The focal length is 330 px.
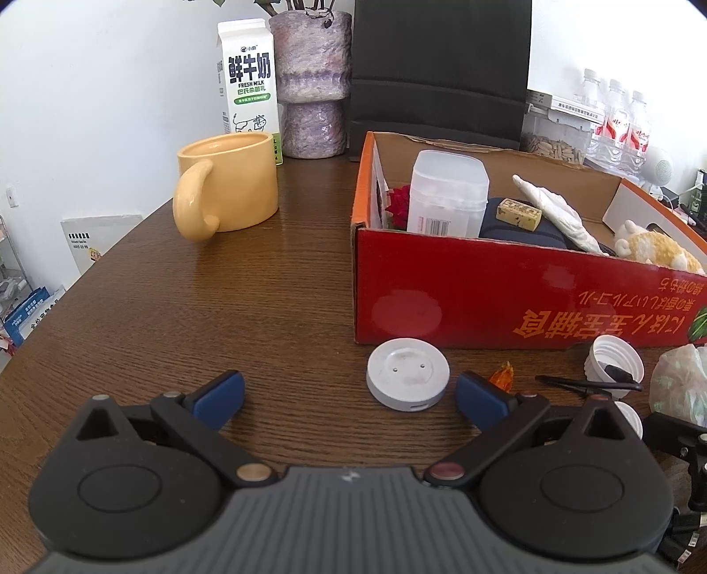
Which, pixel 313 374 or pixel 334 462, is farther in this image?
pixel 313 374

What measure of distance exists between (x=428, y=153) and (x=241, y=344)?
16.2 centimetres

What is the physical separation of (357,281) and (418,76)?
39.0 cm

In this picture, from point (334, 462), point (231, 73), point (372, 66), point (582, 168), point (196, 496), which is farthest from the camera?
point (372, 66)

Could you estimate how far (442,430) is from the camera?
13.7cm

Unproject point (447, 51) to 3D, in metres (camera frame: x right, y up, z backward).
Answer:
(0.132, 0.337, -0.351)

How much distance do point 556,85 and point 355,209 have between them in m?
0.563

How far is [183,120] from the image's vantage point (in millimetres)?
554

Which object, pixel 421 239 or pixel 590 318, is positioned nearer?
pixel 421 239

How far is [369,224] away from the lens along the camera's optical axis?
0.484 feet

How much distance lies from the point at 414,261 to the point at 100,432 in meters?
0.133

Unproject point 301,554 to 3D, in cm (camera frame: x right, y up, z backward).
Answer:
(-0.8, -3.9, -3.8)

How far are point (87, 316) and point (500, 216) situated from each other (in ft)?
1.058

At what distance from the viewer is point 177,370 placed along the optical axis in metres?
0.162

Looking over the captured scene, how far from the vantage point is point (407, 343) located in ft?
0.541

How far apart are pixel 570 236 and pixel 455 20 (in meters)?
0.351

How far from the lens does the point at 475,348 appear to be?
0.569 ft

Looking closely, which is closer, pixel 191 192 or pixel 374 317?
pixel 374 317

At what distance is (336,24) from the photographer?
13.67 inches

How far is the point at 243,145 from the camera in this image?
30.8 cm

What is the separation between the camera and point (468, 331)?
0.538 ft

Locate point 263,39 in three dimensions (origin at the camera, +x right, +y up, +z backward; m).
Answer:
(-0.119, 0.345, -0.334)

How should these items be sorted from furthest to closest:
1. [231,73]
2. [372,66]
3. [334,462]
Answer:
1. [372,66]
2. [231,73]
3. [334,462]
